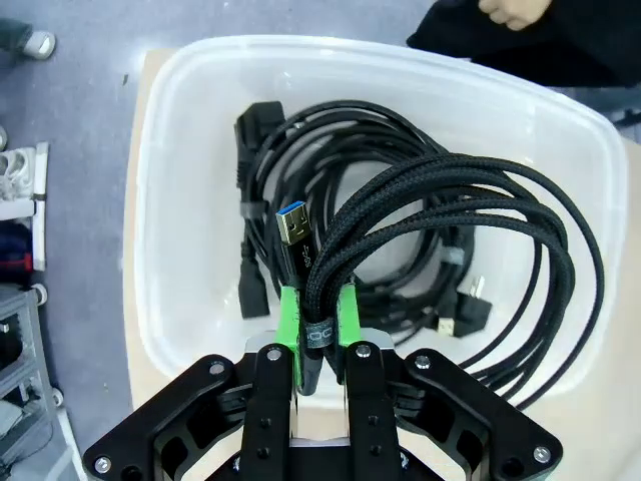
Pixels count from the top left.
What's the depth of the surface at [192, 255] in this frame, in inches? The surface at [192, 255] sits about 10.2 inches away.
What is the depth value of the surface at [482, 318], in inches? The surface at [482, 318] sits about 10.8 inches away.
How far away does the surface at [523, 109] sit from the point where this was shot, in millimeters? Depth: 214 millimeters.
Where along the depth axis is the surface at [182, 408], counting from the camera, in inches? Looks like 3.6 inches.
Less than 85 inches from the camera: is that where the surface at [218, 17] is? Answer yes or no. yes
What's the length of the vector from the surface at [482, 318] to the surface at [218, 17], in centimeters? Close to 129.1 centimeters.
